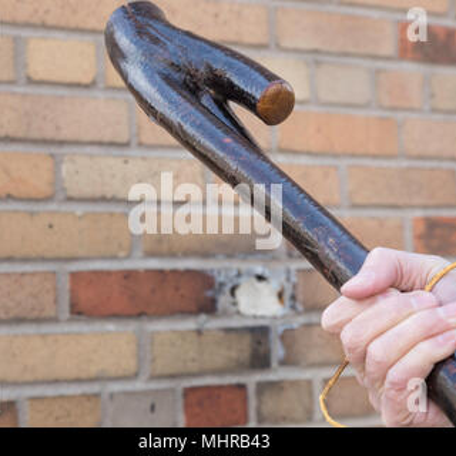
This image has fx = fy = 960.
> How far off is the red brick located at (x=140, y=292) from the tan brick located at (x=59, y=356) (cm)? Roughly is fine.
14 centimetres
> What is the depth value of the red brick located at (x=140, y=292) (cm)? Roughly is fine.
134 centimetres
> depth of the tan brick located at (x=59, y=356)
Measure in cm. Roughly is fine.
131 centimetres
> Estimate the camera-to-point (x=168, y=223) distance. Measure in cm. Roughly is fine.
136 centimetres
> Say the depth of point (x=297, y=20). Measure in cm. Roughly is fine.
145 centimetres
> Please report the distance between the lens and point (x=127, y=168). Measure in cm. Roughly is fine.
136 centimetres
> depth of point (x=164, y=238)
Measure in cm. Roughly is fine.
136 centimetres
